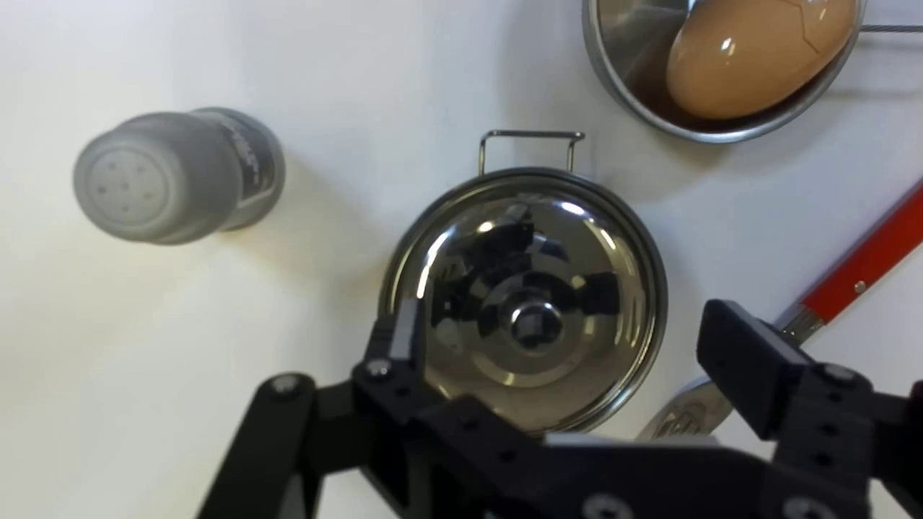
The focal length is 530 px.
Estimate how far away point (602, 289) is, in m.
0.178
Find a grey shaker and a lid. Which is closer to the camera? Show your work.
Grey shaker: at (180, 177), depth ≈ 13.6 cm
Lid: at (530, 281), depth ≈ 17.6 cm
Depths: 13.6 < 17.6
Answer: grey shaker
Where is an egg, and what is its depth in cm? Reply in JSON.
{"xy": [756, 58], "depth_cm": 16.5}
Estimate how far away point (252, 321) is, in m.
0.213
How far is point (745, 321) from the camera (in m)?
0.143
